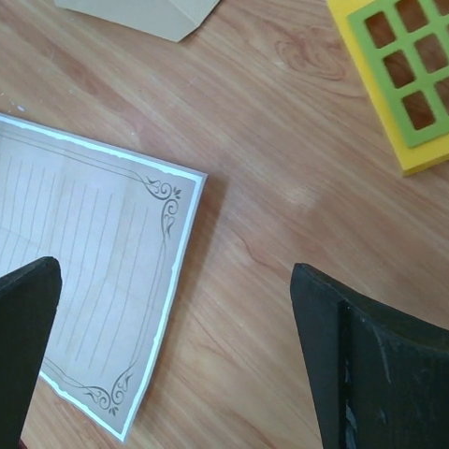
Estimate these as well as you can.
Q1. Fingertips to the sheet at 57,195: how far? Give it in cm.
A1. roughly 19.8 centimetres

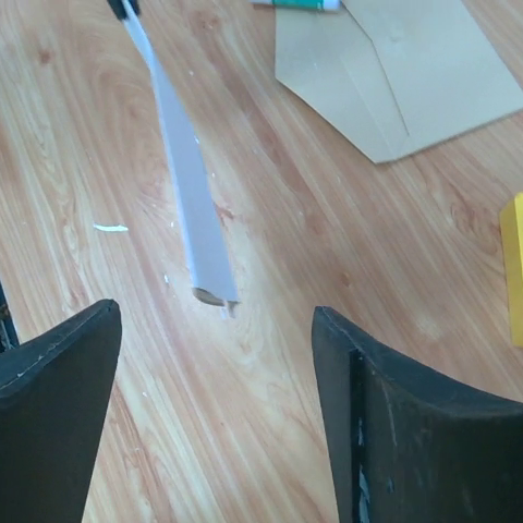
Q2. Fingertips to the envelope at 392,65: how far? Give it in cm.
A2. roughly 32.8 centimetres

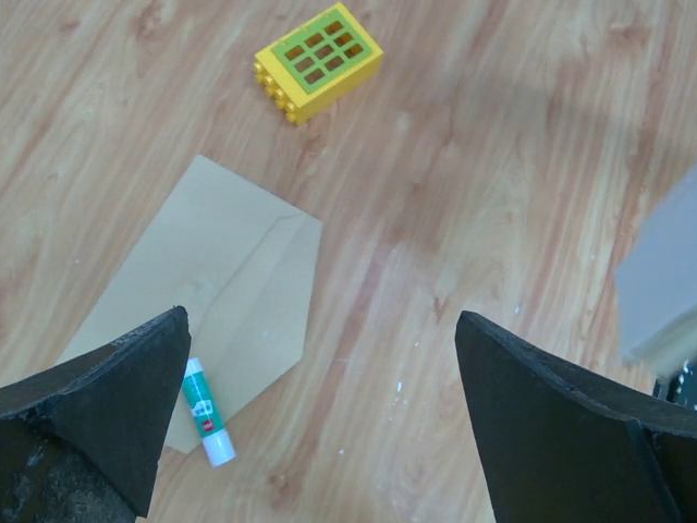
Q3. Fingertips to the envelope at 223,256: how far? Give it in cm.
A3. roughly 26.6 centimetres

